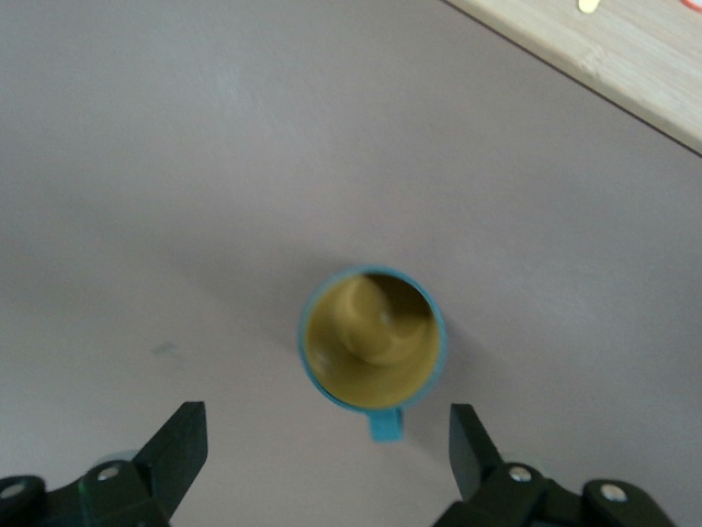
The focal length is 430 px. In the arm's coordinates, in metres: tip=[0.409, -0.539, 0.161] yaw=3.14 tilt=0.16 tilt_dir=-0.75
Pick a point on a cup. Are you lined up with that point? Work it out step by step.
Cup: at (371, 332)
Spot straight below the gripper: (368, 353)
Gap right in the image: about 0.002 m
Gap up in the image: about 0.016 m
Image right, in the arm's axes = (cos(yaw), sin(yaw)) = (cos(3.14), sin(3.14)) = (-1.000, 0.002)
Image up, in the arm's axes = (-sin(yaw), cos(yaw)) = (-0.002, -1.000)
Move = gap right * image right + gap up * image up = 0.002 * (-1.000, 0.002) + 0.016 * (-0.002, -1.000) = (-0.002, -0.016) m
Target = tip + move = (0.409, -0.539) + (-0.002, -0.016) = (0.407, -0.555) m
Length of the move = sqrt((-0.002)^2 + (-0.016)^2) = 0.016 m
Lined up (within 0.02 m)? 0.016 < 0.02, so yes
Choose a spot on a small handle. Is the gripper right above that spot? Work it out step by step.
Small handle: at (386, 422)
Spot straight below the gripper: (368, 353)
Gap right in the image: about 0.017 m
Gap up in the image: about -0.026 m
Image right, in the arm's axes = (cos(yaw), sin(yaw)) = (cos(3.14), sin(3.14)) = (-1.000, 0.002)
Image up, in the arm's axes = (-sin(yaw), cos(yaw)) = (-0.002, -1.000)
Move = gap right * image right + gap up * image up = 0.017 * (-1.000, 0.002) + (-0.026) * (-0.002, -1.000) = (-0.017, 0.026) m
Target = tip + move = (0.409, -0.539) + (-0.017, 0.026) = (0.392, -0.513) m
Length of the move = sqrt((-0.017)^2 + 0.026^2) = 0.031 m
Lined up (within 0.02 m)? 0.031 >= 0.02, so no
